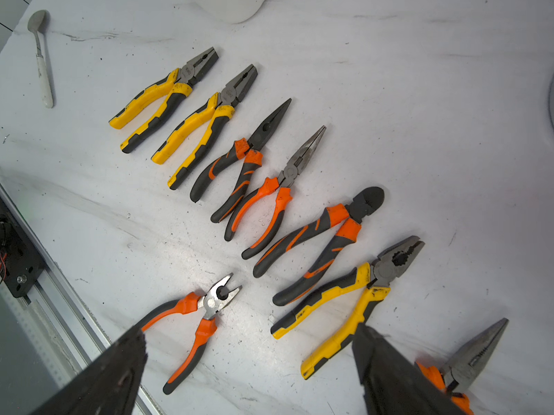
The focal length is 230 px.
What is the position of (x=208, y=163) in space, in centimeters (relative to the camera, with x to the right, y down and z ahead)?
(-9.2, -5.5, 29.7)

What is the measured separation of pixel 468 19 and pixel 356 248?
0.249 m

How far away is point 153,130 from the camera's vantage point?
30.4cm

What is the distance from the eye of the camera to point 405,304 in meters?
0.253

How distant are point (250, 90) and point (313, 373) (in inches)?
12.35

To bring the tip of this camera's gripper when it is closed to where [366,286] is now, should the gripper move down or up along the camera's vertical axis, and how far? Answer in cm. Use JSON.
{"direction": "down", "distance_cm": 2.6}

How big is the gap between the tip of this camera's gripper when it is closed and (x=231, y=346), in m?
0.212

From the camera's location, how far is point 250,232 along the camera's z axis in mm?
282

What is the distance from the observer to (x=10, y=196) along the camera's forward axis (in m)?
0.342

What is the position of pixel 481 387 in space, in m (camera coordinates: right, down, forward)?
(0.187, 0.155, 0.239)

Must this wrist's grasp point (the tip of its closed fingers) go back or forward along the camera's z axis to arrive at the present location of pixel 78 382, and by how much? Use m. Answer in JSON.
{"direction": "back", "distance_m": 0.035}

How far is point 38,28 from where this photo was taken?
35.4 centimetres

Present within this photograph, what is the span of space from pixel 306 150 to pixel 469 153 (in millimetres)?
158

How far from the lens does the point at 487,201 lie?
25.0 cm

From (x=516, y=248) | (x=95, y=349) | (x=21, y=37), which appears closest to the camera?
(x=516, y=248)

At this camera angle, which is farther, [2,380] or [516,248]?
[2,380]

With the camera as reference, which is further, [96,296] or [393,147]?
[96,296]

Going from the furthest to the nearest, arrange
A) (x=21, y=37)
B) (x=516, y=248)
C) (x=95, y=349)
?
1. (x=21, y=37)
2. (x=95, y=349)
3. (x=516, y=248)

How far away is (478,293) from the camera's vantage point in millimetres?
245

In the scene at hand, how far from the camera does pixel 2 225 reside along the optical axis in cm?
31.8

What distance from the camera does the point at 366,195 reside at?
0.254 meters

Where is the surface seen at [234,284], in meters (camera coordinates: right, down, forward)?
(-0.054, 0.088, 0.280)

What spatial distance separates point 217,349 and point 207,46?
369 millimetres

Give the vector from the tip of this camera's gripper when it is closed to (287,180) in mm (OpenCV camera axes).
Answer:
(21, -79, 169)

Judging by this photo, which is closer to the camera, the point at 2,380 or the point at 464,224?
the point at 464,224

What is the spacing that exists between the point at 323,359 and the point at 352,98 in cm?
26.7

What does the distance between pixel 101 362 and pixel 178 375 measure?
24.9 centimetres
